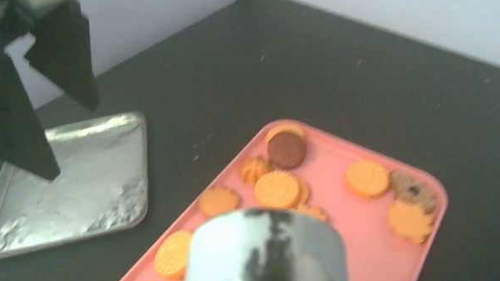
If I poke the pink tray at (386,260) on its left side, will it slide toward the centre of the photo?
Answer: No.
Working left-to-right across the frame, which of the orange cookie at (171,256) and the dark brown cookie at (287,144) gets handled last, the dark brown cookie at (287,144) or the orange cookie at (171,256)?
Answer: The dark brown cookie.
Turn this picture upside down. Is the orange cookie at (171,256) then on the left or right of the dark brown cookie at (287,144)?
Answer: Right.
